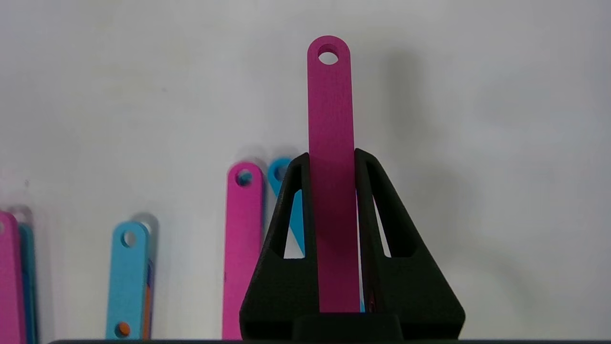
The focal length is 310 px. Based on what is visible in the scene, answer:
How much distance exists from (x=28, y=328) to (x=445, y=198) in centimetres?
25.1

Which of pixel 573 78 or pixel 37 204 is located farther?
pixel 37 204

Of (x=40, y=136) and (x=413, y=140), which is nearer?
(x=413, y=140)

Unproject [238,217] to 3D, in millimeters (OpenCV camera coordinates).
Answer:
(-37, 22, 167)

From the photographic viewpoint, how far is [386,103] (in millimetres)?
174

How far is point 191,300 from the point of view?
0.178 meters

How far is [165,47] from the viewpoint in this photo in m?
0.189

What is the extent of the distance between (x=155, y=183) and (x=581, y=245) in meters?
0.236

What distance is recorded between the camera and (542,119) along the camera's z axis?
16.6cm

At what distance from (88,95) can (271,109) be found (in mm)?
117

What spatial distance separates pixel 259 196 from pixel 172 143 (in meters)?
0.065

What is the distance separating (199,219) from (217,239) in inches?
0.63

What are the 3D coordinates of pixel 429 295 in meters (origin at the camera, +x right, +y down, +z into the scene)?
(0.030, 0.029, 0.076)

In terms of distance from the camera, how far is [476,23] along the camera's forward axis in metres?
0.172

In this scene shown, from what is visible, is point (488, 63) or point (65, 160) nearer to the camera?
point (488, 63)

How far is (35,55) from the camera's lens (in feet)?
0.645

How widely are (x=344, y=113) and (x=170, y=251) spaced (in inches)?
5.06

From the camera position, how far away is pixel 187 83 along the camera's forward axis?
186 millimetres

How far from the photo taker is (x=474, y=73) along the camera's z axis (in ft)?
0.560

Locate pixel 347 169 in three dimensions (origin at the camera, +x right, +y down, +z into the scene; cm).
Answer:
(1.7, -0.3, 13.0)

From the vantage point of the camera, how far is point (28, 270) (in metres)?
0.185
